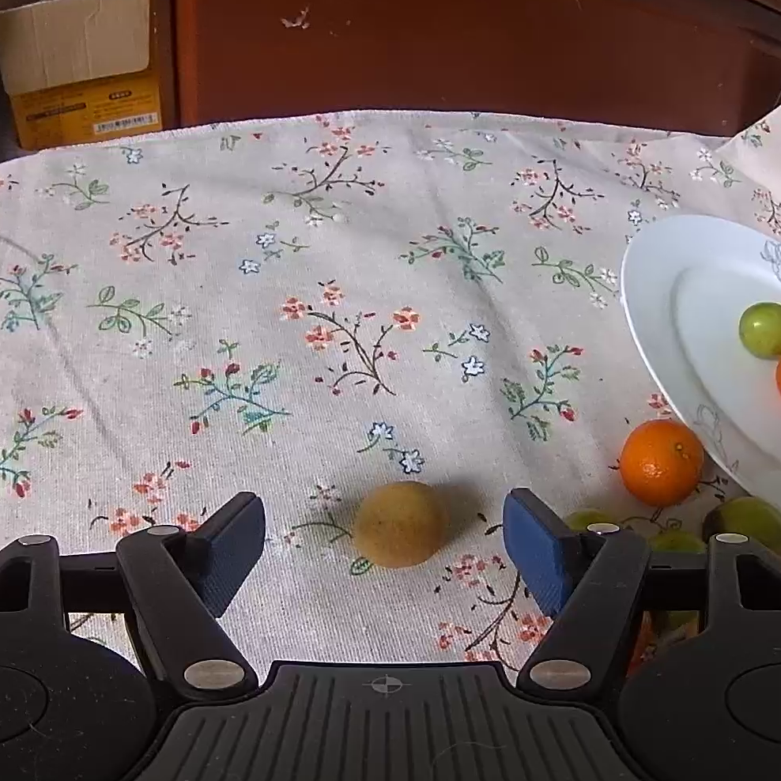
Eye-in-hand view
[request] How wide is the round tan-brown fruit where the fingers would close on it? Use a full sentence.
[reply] The true width of the round tan-brown fruit is 2.9 cm.
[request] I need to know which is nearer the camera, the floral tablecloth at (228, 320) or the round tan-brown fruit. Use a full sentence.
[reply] Weighing the floral tablecloth against the round tan-brown fruit for camera distance, the nearer is the round tan-brown fruit.
